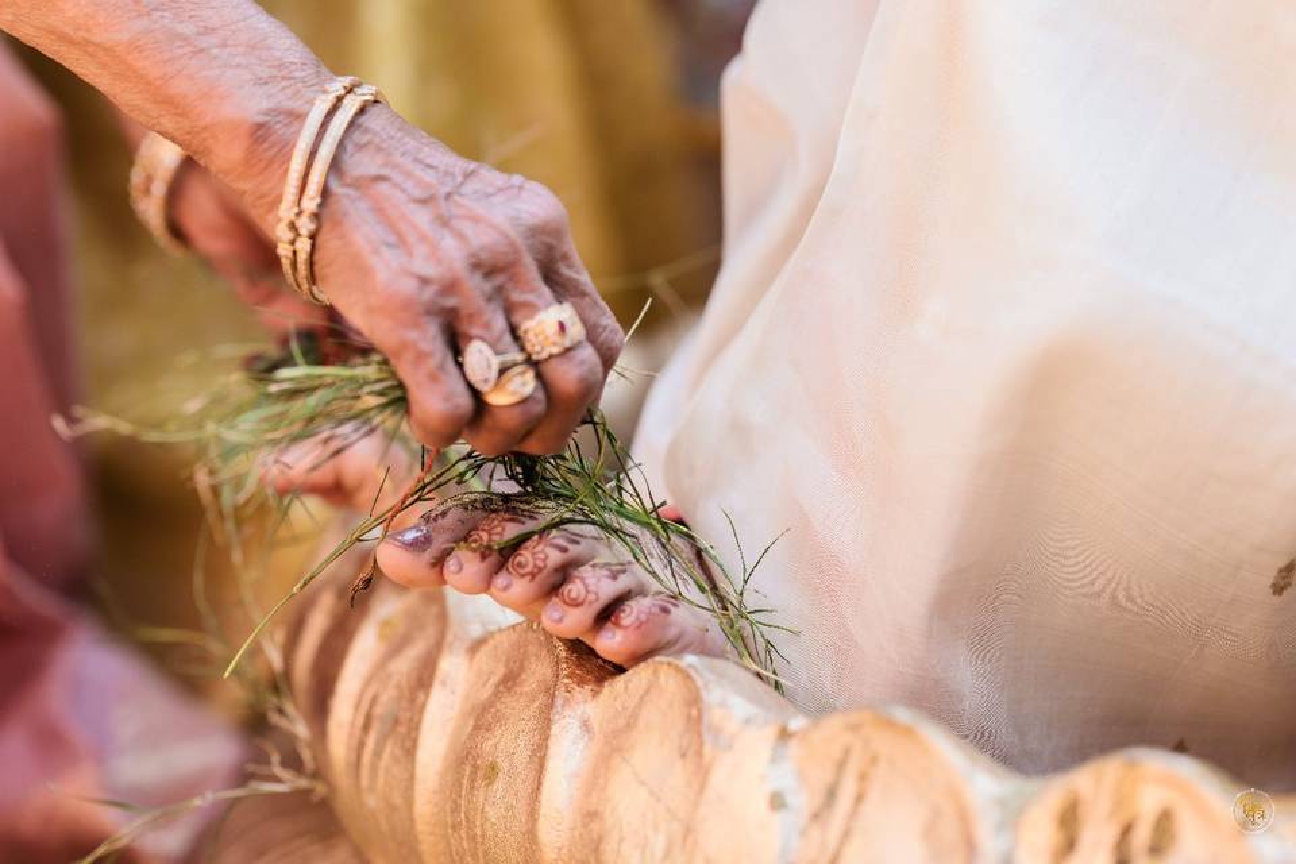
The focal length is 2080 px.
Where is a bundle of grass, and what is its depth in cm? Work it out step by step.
Pixel: (447, 481)
Edge pixels: (80, 416), (749, 573)
Size in pixels = √((749 - 80)² + (573 - 416)²) = 687 px
Physical size ≈ 20.6 cm
Depth = focal length × physical size / size in pixels = 2080 × 20.6 / 687 = 62.4 cm
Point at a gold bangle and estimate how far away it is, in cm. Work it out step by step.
Pixel: (299, 176)
Edge pixels: (285, 278), (336, 78)
Size in pixels = √((336 - 285)² + (278 - 78)²) = 206 px
Physical size ≈ 5.6 cm
Depth = focal length × physical size / size in pixels = 2080 × 5.6 / 206 = 56.5 cm
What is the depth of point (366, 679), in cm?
64.9
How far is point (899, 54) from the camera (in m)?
0.58
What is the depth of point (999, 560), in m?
0.57
